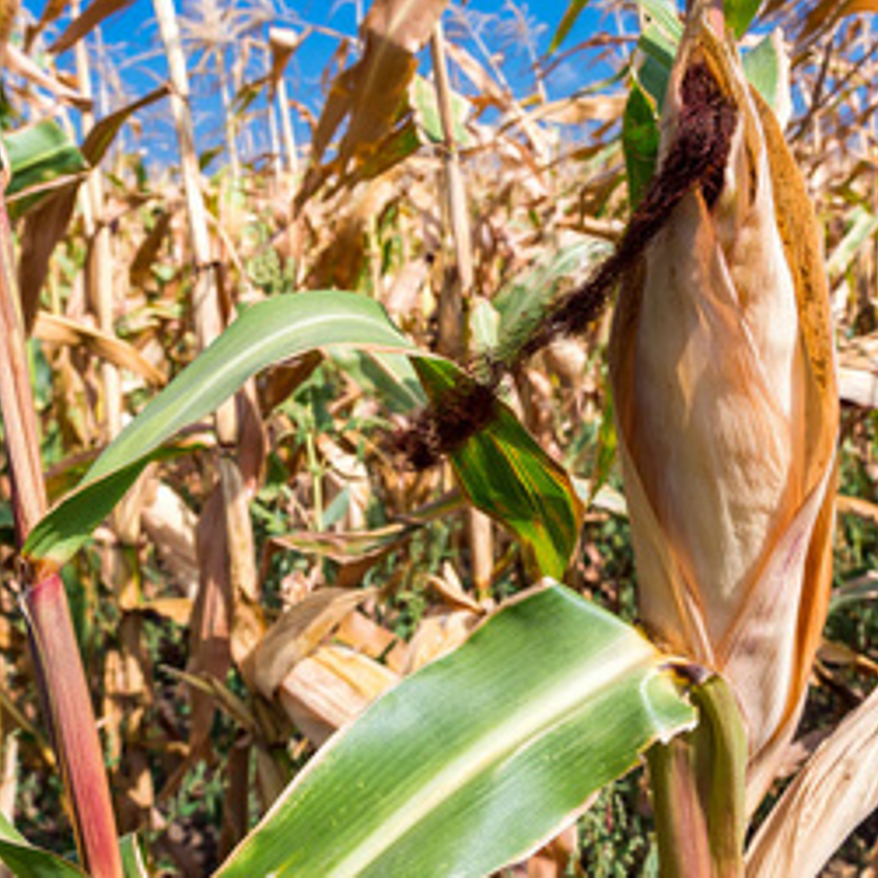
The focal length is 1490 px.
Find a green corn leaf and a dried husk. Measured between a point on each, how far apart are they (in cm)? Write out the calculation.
Green corn leaf: pixel (292, 341), depth ≈ 49.2 cm
Dried husk: pixel (729, 414), depth ≈ 48.1 cm
Offset across the image ≈ 14.5 cm
Depth offset = 49.2 − 48.1 = 1.1 cm
Distance = √(offset across the image² + depth offset²) = √(14.5² + 1.1²) = 14.5 cm
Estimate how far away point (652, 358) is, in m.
0.49
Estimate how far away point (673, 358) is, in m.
0.49
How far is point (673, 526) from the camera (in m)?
0.50
